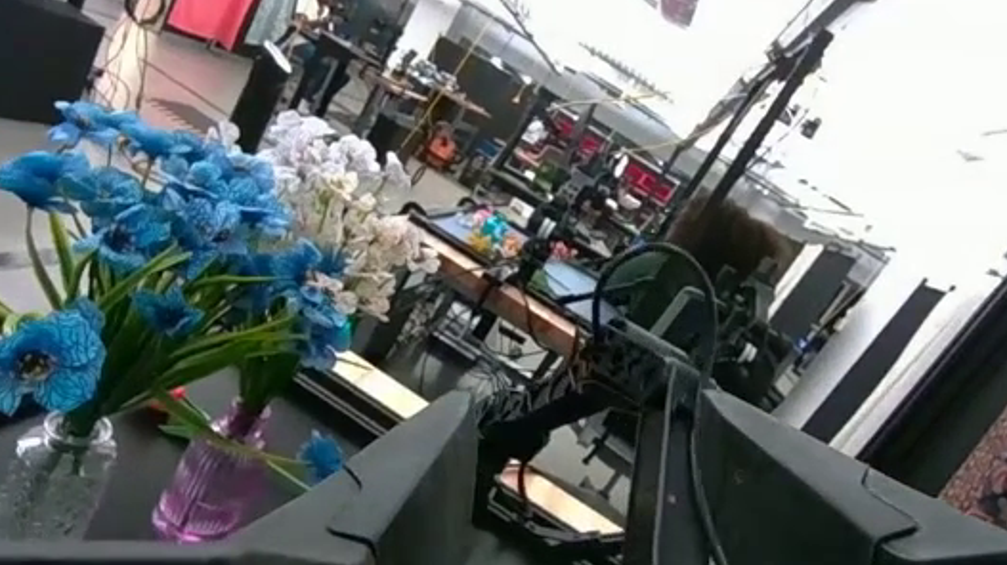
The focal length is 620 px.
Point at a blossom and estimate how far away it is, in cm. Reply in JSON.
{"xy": [29, 176], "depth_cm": 26.2}
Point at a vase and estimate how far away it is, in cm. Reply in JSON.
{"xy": [50, 491], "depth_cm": 36.5}
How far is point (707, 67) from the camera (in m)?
5.054
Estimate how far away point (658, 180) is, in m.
4.886
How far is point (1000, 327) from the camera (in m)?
0.603
